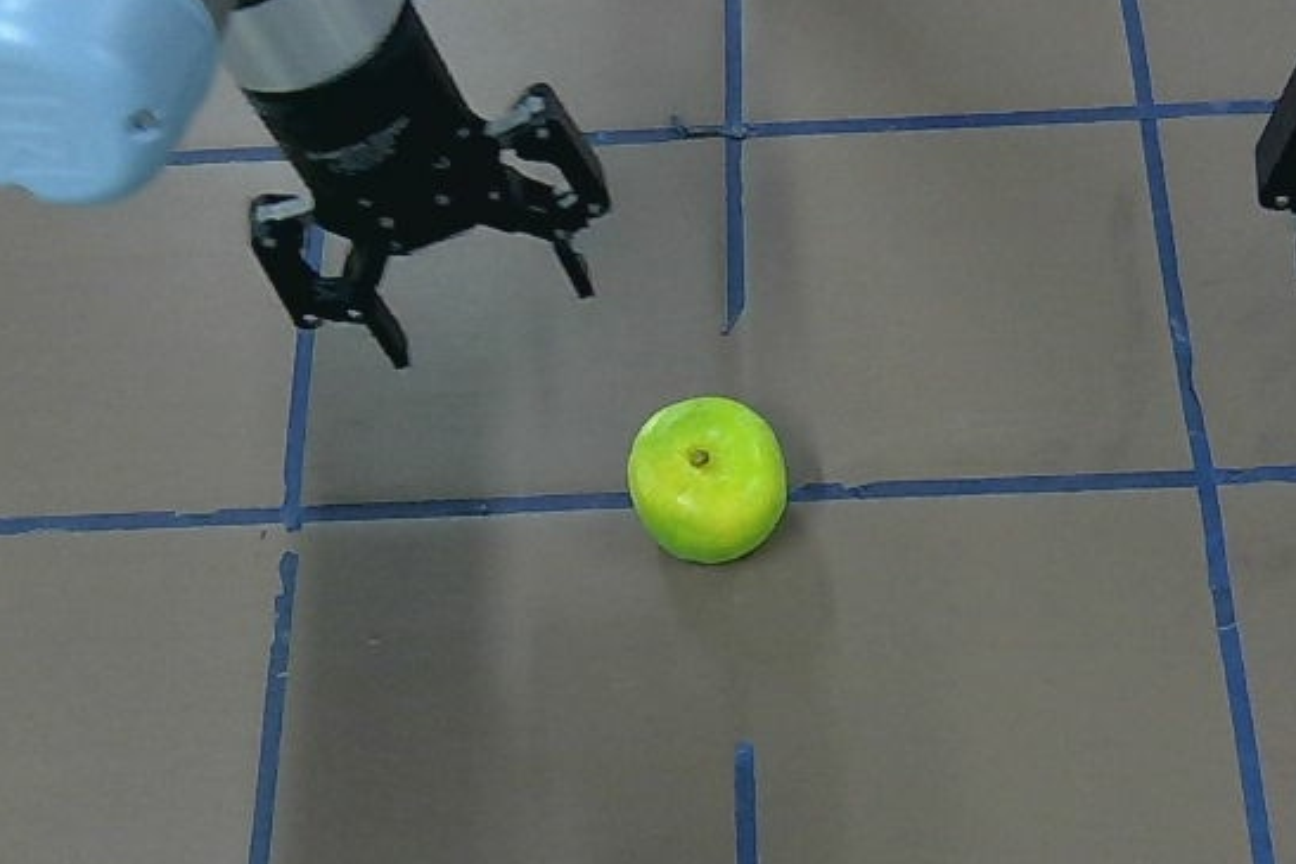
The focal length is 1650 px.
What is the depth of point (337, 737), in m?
0.839
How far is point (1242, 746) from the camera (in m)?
0.812
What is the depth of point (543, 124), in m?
0.679
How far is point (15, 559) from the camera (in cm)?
89.7
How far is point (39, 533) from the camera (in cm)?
90.0
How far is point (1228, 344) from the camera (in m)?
0.906
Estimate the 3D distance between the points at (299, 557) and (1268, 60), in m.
0.633
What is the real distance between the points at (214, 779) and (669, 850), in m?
0.234
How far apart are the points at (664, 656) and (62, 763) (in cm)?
31.0
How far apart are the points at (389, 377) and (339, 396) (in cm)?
3.0
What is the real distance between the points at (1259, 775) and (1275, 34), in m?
0.461
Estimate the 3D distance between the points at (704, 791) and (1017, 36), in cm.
49.7
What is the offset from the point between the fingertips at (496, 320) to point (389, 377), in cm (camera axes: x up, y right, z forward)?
-1.3, -7.9, 15.3
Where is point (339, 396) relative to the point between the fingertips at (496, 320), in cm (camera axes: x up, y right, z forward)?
-2.4, -10.7, 15.2
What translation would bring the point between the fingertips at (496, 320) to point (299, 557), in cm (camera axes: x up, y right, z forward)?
-11.3, -11.8, 10.6
